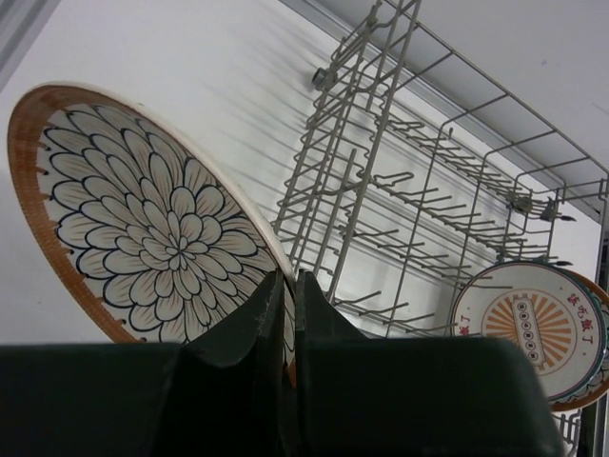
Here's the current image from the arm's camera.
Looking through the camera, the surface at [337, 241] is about 53.9 centimeters away.
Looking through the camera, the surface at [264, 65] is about 53.9 centimeters away.
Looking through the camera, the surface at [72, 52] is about 43.5 centimeters away.
